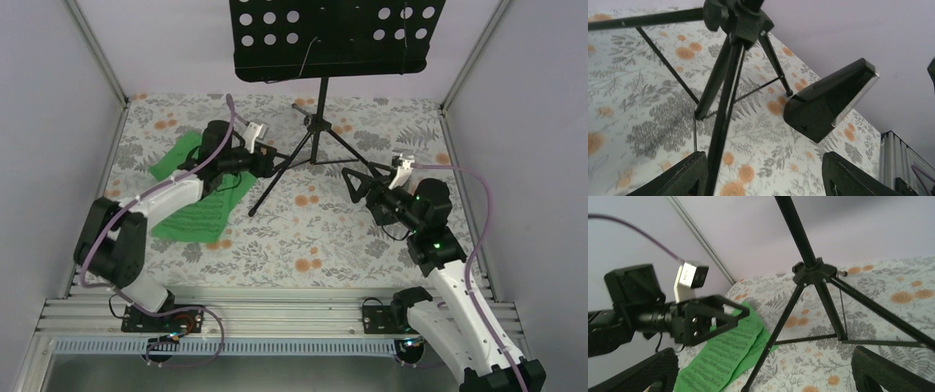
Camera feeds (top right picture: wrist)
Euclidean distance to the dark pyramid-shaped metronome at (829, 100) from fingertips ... 292 mm
